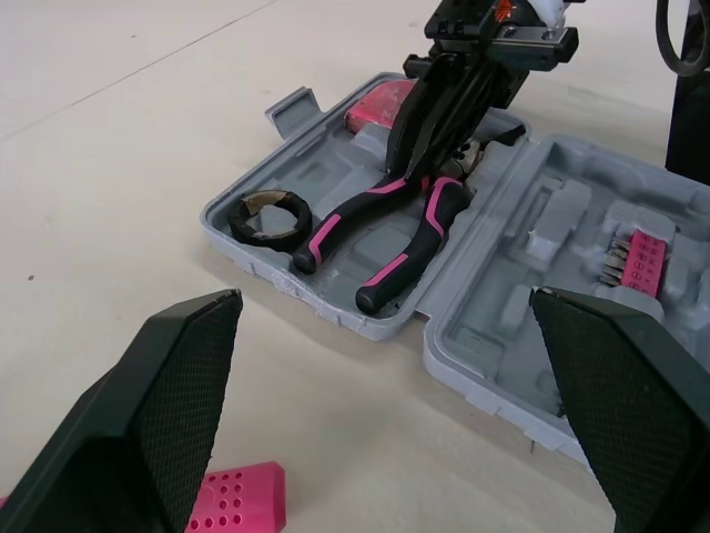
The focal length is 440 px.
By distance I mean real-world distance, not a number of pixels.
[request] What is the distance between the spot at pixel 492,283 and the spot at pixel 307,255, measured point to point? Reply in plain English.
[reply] The segment joining the spot at pixel 492,283 and the spot at pixel 307,255 has a length of 9.1 centimetres.
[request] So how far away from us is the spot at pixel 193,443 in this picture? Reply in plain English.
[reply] Along the camera's viewing axis, the spot at pixel 193,443 is 7.5 centimetres out.
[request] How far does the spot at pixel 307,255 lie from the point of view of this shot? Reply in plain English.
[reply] The camera is separated from the spot at pixel 307,255 by 20.6 centimetres.
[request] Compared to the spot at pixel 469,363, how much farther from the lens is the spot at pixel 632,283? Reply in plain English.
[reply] The front-to-back separation from the spot at pixel 469,363 back to the spot at pixel 632,283 is 3.7 centimetres.
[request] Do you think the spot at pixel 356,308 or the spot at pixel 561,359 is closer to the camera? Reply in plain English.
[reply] In the comparison between the spot at pixel 356,308 and the spot at pixel 561,359, the closer to the camera is the spot at pixel 561,359.
